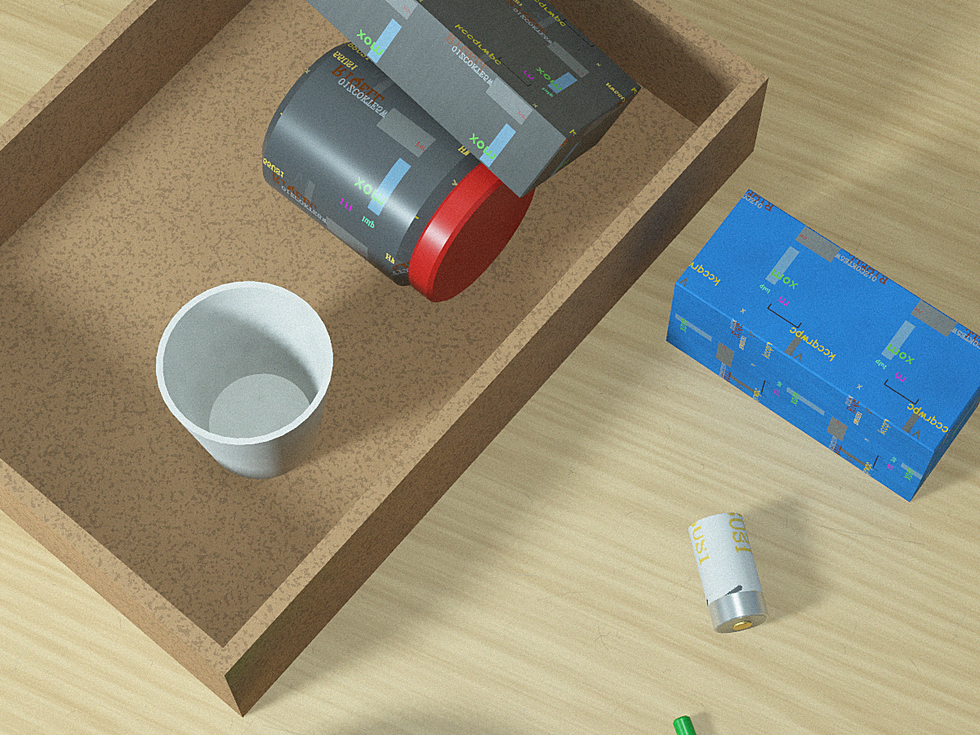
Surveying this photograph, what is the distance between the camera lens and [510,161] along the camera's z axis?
1.06 metres

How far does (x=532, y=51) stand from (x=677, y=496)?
22.0cm

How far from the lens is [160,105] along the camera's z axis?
1.18 m

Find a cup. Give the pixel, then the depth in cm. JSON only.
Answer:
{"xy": [247, 376], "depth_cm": 111.9}

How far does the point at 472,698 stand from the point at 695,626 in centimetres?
10.9

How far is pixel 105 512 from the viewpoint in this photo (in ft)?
3.60

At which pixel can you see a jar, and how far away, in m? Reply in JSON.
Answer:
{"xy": [388, 177], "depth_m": 1.072}

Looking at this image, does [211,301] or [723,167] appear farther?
[723,167]

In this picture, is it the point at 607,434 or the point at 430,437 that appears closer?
the point at 430,437

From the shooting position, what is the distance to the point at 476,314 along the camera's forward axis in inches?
44.68

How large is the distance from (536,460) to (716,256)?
0.13 m

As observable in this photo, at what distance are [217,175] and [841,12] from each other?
331mm

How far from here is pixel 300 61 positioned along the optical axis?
3.902 ft

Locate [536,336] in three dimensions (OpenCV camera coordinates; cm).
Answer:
(2.1, -1.4, 105.6)

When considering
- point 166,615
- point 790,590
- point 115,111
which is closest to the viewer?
point 166,615

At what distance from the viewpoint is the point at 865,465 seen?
1.10 m

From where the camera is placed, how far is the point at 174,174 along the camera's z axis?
1.17 metres

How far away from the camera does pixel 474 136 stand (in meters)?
1.06

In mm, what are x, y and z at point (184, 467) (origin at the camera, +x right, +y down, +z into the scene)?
(-145, 48, 1106)
